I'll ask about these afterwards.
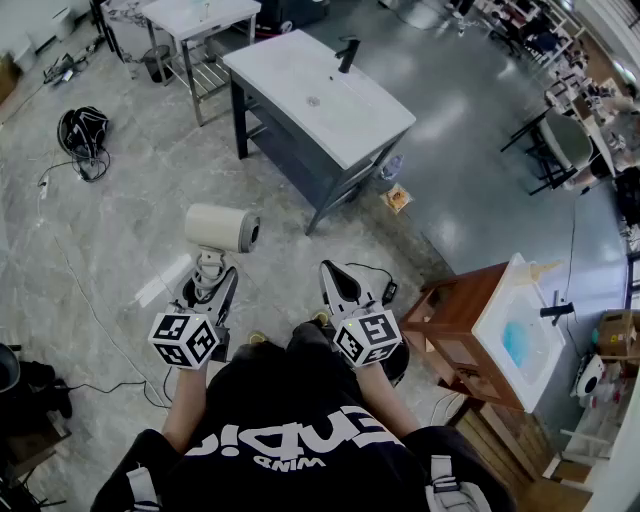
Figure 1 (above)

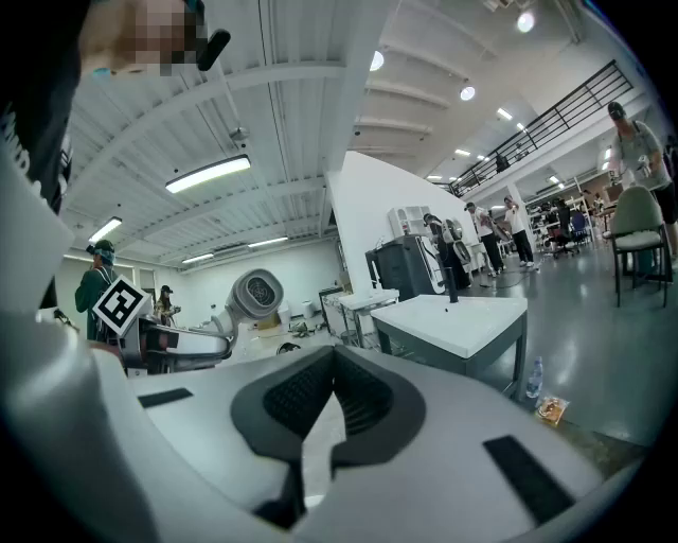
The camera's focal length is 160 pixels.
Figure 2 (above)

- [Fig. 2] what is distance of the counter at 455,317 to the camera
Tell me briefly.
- Estimated at 51 centimetres.
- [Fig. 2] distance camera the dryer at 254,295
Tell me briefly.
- Depth: 20 centimetres.
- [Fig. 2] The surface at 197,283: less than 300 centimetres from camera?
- No.
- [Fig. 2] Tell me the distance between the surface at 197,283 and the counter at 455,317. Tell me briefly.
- Just about 656 centimetres.
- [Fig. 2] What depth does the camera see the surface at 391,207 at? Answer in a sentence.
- It's roughly 330 centimetres from the lens.
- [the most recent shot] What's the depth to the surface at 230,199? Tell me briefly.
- Looks like 237 centimetres.
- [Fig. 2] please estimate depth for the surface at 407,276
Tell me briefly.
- About 175 centimetres.
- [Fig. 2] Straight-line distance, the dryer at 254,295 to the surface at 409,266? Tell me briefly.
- Close to 181 centimetres.
